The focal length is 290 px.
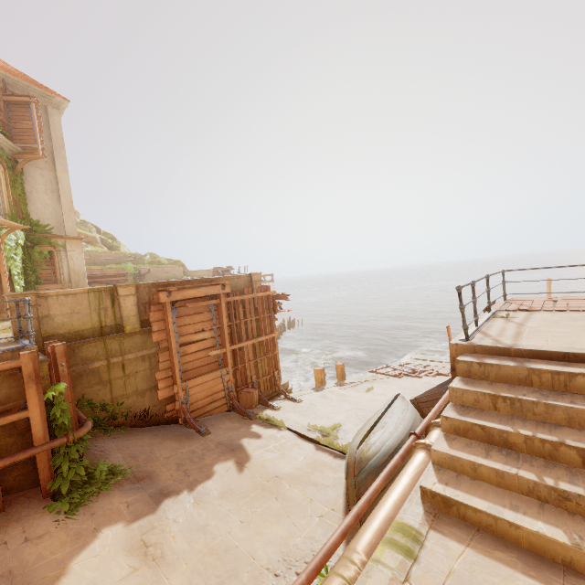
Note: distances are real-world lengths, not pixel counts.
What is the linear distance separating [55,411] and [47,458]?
0.89 meters

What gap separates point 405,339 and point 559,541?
32.6 meters

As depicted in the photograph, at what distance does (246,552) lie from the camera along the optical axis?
5000 mm

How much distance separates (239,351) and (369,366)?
54.4 ft

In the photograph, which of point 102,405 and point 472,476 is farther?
point 102,405

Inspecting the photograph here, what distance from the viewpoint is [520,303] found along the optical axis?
8.32 meters

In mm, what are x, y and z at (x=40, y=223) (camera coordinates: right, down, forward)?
(-14475, -3967, 16812)

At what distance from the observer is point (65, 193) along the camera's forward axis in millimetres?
17984

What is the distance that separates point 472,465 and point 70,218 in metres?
22.7

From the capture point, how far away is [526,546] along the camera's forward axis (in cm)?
286

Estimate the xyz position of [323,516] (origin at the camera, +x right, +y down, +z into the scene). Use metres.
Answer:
(0.60, 4.37, 5.69)

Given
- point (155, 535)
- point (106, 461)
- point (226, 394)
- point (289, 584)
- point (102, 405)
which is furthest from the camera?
point (226, 394)

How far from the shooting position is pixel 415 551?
293 centimetres

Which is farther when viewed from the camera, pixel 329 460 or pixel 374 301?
pixel 374 301

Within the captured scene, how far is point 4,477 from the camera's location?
5.57 meters

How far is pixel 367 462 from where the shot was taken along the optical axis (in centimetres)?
594

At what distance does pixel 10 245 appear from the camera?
14375 mm

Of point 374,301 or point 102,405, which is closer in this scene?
point 102,405

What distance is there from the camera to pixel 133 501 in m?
6.06

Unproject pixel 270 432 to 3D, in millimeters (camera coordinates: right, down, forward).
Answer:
(-689, 4317, 9000)

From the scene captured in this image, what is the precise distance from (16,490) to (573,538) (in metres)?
8.64

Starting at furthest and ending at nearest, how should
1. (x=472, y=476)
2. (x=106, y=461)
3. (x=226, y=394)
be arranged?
(x=226, y=394), (x=106, y=461), (x=472, y=476)

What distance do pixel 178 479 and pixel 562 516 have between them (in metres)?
6.99
